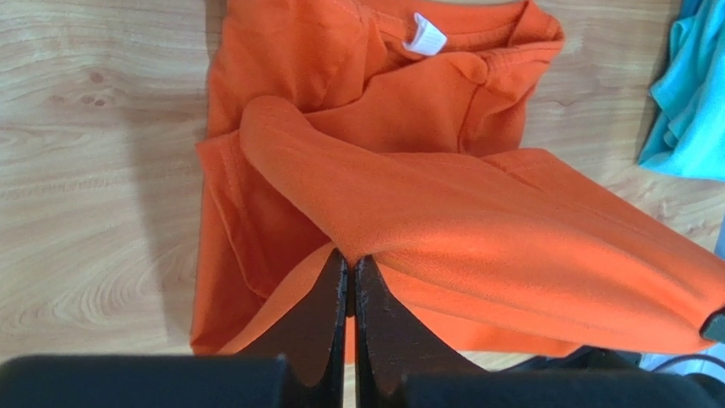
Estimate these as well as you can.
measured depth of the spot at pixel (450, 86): 12.6in
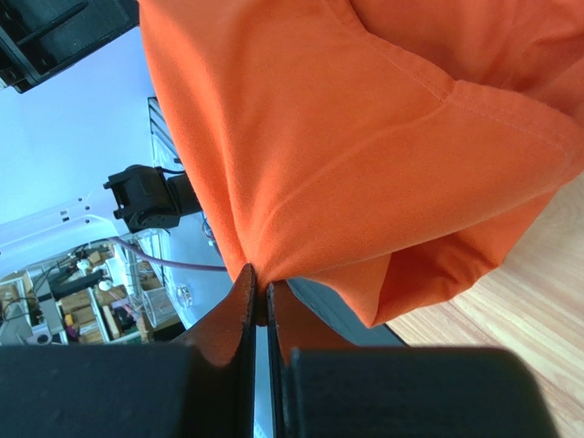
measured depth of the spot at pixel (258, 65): 7.2in
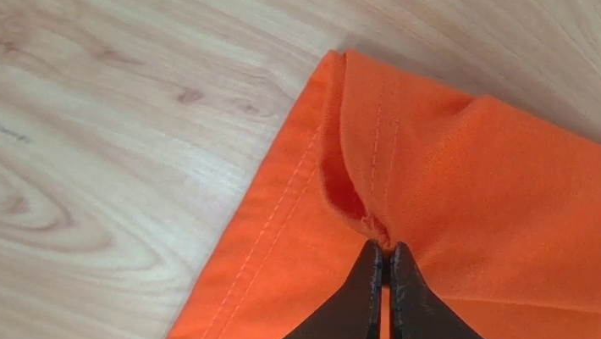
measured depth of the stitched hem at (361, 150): 7.5in
